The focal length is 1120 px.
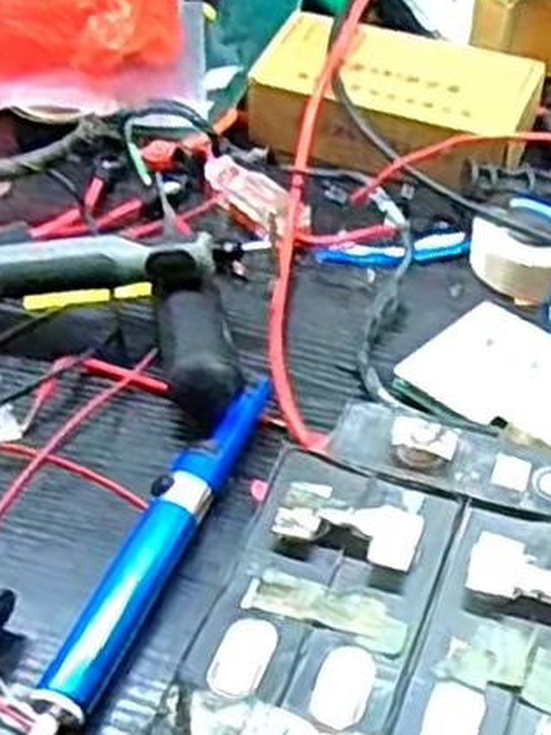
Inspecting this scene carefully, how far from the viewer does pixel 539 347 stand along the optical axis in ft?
1.649

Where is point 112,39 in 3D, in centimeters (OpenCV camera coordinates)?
(-8.6, -17.4, 62.7)

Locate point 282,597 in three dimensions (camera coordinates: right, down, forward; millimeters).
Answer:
(2, 62, 300)

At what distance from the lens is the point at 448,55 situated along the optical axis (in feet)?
2.078

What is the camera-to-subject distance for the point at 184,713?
0.896 ft

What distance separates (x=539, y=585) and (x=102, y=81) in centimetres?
44.3

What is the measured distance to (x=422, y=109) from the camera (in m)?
0.614

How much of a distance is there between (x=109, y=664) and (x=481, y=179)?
1.013 ft

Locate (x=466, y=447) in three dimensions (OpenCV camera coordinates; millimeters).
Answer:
(58, 24, 339)

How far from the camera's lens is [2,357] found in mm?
522

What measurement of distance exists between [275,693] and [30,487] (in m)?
0.209

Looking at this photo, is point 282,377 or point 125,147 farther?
point 125,147

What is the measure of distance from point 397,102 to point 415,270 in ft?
0.353

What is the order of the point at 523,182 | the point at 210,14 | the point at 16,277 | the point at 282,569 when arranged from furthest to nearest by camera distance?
the point at 210,14 → the point at 523,182 → the point at 16,277 → the point at 282,569

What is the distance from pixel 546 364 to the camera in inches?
19.43

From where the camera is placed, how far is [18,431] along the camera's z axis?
0.492 metres

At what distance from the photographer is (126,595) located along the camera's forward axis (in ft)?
1.331

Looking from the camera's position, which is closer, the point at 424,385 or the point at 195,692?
the point at 195,692

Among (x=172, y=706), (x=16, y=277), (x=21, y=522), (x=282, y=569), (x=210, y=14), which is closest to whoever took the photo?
(x=172, y=706)

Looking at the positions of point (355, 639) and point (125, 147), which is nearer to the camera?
point (355, 639)

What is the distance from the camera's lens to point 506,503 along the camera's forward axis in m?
0.328

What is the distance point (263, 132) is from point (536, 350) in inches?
8.93

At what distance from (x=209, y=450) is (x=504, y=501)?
15.5cm
